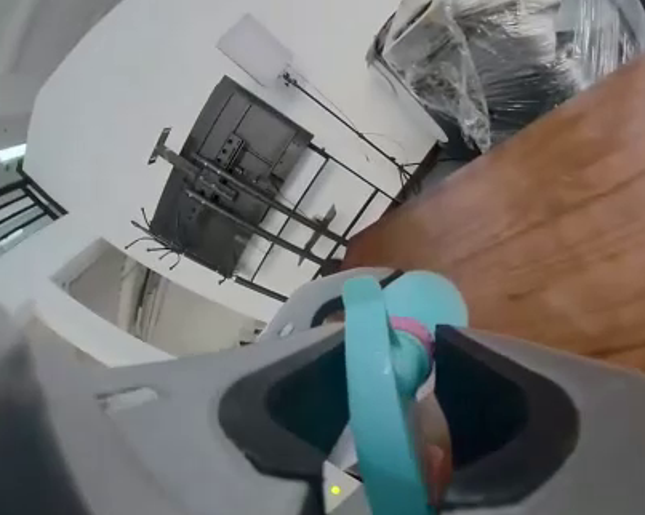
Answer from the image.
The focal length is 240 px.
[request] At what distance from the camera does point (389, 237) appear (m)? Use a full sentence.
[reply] From the viewpoint of this photo, point (389, 237) is 0.573 metres away.
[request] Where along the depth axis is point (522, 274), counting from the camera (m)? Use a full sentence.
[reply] The distance from the camera to point (522, 274) comes out to 0.241 metres.
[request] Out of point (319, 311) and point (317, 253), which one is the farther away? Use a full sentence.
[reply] As for point (319, 311) and point (317, 253), the farther away is point (317, 253).
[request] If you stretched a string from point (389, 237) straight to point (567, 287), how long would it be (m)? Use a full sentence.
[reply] The segment joining point (389, 237) and point (567, 287) has a length of 0.414 metres.
